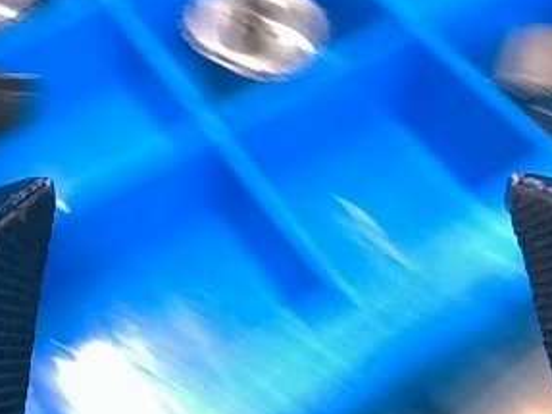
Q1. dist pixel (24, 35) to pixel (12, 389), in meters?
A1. 0.108 m

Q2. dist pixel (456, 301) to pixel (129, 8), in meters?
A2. 0.106 m

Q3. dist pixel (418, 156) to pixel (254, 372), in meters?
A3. 0.091 m

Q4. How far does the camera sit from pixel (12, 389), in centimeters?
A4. 8.5 cm

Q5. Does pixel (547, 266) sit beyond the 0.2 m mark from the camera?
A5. no

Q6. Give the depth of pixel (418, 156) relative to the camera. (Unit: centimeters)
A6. 19.1 cm

